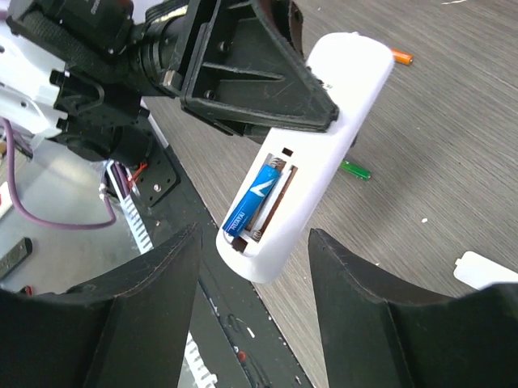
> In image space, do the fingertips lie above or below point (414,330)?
above
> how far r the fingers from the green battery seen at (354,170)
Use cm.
22
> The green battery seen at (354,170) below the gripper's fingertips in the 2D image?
no
